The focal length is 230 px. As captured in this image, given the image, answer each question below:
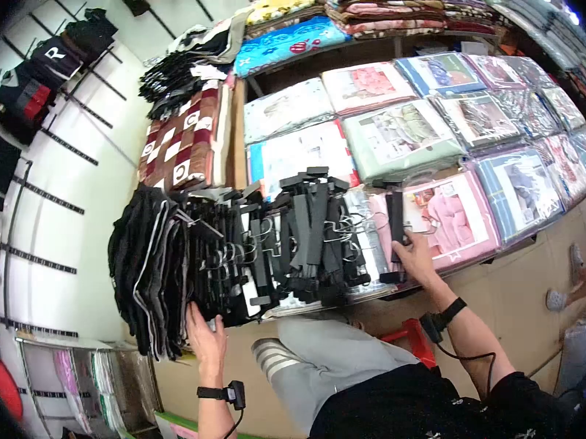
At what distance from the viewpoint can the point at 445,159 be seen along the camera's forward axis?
1.880ft

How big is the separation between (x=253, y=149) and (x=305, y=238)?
0.484 meters

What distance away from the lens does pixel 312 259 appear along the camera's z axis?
0.468 meters

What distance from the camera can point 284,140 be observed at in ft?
2.604

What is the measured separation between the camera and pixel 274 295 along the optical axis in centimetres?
59.1

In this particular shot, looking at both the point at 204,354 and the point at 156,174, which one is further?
the point at 156,174

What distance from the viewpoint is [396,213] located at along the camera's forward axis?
55.9 cm

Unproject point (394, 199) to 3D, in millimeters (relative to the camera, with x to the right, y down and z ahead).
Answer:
(284, -56, 581)

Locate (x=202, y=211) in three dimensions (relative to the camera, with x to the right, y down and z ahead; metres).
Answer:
(-0.254, -0.023, 0.600)

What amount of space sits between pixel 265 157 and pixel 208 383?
2.349ft

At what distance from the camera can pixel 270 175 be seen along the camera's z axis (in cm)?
75.5

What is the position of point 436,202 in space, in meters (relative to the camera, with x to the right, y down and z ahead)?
(0.413, -0.048, 0.552)

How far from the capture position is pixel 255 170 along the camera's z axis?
781mm

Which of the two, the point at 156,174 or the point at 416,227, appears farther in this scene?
the point at 156,174

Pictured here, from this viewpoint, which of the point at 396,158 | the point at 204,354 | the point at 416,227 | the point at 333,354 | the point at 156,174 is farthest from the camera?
the point at 156,174

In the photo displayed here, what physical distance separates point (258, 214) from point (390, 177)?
1.321ft

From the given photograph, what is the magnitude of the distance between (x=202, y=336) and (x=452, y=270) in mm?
658

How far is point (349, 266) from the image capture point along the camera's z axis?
0.515 meters

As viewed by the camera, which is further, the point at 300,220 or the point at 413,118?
the point at 413,118

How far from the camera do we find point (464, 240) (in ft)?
1.590

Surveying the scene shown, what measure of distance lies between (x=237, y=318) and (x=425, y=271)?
21.25 inches

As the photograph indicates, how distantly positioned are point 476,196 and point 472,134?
22.0 cm

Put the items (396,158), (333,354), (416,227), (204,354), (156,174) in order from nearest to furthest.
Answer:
(204,354), (333,354), (416,227), (396,158), (156,174)
